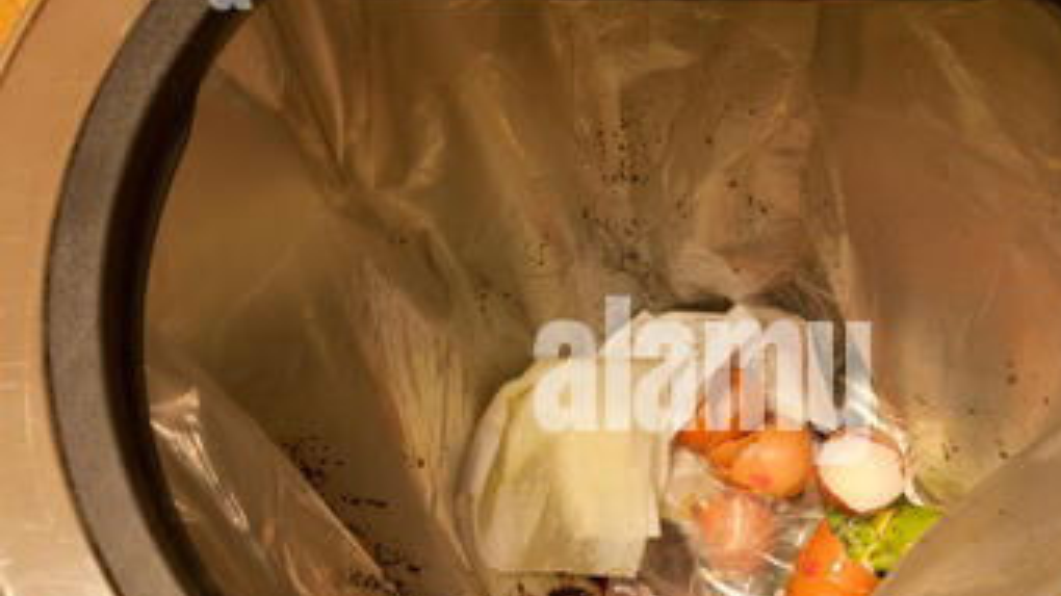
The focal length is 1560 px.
Query: What depth does the camera see the green lettuce leaf at (centimetres)?
Result: 73.7cm
